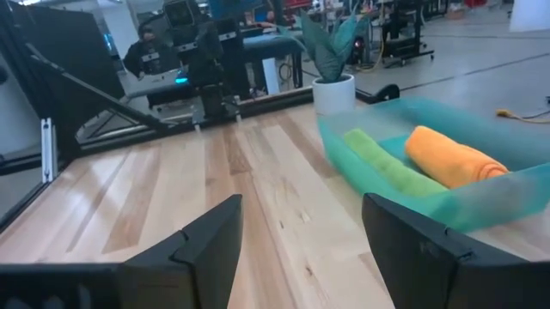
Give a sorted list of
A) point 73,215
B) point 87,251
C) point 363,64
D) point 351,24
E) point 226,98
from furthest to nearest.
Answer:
point 363,64 → point 226,98 → point 351,24 → point 73,215 → point 87,251

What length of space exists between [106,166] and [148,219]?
29.0 cm

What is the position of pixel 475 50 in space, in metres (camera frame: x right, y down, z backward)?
(2.593, -1.377, -3.585)

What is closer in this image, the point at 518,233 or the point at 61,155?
the point at 518,233

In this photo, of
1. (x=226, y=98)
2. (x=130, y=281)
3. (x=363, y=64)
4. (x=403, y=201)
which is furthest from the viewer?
(x=363, y=64)

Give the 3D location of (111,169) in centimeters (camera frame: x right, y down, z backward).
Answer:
(-35.4, 2.9, -59.7)

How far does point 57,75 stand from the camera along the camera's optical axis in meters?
0.579

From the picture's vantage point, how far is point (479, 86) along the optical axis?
2.682m

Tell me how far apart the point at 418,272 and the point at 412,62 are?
4.091 m

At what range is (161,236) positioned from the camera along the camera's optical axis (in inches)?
14.38

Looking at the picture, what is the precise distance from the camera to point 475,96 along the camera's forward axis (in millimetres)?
2515

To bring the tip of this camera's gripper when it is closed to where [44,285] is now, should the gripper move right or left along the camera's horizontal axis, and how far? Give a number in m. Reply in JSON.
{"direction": "left", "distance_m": 0.040}

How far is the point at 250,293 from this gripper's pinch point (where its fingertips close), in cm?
19.8

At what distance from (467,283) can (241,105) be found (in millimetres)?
770

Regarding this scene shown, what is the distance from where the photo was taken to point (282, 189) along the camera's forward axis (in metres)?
0.419

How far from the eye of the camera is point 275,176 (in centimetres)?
45.7

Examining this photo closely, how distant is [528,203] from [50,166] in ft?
2.622

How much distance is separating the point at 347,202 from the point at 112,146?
0.613 meters

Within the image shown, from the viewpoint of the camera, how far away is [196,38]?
1.641ft

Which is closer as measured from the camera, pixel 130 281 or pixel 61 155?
pixel 130 281

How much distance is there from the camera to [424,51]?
369.5cm

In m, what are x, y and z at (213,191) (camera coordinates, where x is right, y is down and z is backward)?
(-0.100, 0.057, -0.447)

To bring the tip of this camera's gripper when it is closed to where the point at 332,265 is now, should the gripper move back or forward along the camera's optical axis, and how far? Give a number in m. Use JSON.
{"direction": "forward", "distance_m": 0.172}

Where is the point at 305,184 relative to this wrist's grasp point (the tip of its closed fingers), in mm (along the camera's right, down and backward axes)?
(34, 24, -312)

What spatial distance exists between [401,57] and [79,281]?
395.9 cm

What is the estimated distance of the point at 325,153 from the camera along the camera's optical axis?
19.43 inches
